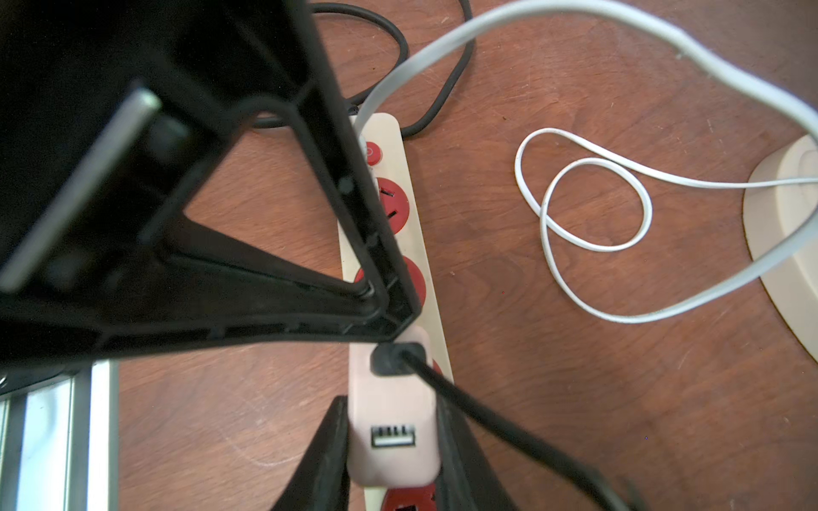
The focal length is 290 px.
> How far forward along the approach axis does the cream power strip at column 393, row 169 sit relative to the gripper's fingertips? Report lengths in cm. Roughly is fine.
10
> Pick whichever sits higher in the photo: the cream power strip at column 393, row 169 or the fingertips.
the cream power strip at column 393, row 169
